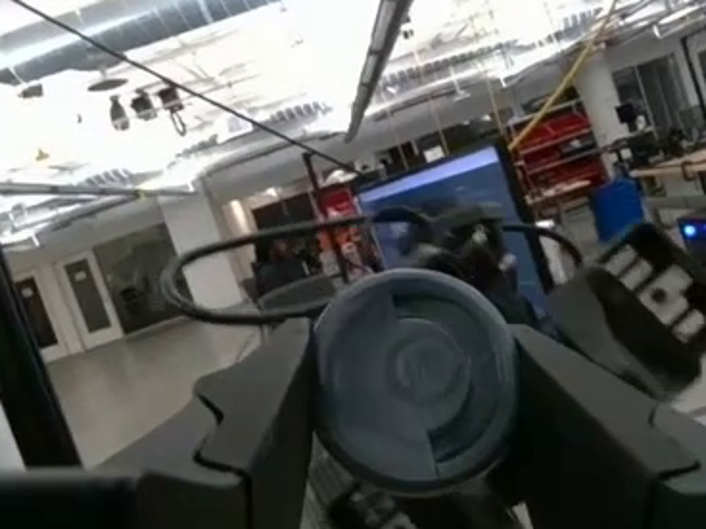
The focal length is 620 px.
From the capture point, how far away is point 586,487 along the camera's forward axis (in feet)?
0.242

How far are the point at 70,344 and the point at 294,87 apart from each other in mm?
2812

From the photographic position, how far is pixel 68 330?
5135 mm

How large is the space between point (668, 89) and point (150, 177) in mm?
4573

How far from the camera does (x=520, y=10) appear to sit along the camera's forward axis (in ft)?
16.959

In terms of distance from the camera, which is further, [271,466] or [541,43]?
[541,43]

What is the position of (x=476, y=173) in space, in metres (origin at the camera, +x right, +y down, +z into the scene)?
(0.183, -0.135, 0.921)

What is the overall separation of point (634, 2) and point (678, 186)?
5.609 ft

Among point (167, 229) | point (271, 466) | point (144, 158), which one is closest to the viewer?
point (271, 466)

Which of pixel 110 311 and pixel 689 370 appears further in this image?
pixel 110 311

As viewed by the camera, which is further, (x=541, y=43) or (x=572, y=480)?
(x=541, y=43)

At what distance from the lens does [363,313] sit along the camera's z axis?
0.317ft

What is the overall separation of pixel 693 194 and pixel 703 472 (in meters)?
6.192

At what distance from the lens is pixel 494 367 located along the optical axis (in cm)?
9.5

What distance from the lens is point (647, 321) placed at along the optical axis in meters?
0.245

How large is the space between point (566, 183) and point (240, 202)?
3.051 m

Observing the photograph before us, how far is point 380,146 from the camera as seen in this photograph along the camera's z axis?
5590 millimetres

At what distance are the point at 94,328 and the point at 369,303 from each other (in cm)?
554.6

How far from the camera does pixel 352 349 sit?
0.096 metres

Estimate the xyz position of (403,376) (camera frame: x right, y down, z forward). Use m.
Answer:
(0.008, 0.017, 0.095)

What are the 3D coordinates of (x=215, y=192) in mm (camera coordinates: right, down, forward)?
(-1203, -631, 5452)

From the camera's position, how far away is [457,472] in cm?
9.3

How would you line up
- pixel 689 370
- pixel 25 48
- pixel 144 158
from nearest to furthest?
pixel 689 370
pixel 25 48
pixel 144 158
